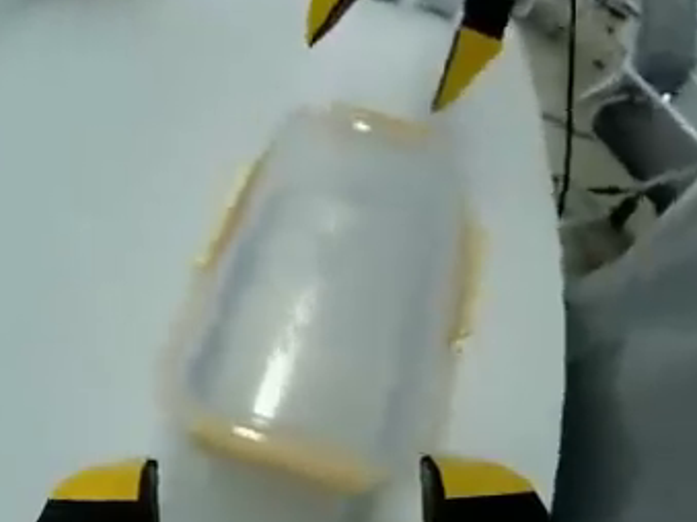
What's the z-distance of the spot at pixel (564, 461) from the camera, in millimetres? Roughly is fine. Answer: Approximately 244 millimetres.
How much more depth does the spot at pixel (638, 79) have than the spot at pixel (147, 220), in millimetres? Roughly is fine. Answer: Just about 547 millimetres.
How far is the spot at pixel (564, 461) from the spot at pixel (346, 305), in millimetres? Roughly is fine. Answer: They're about 183 millimetres apart.
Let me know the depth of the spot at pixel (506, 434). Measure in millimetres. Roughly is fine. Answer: Approximately 230 millimetres.
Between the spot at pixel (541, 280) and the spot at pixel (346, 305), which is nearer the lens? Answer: The spot at pixel (346, 305) is nearer the lens.
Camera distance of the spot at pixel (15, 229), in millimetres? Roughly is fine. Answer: That's 221 millimetres.
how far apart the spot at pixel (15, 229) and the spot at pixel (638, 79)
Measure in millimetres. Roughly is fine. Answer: Just about 1147 millimetres.
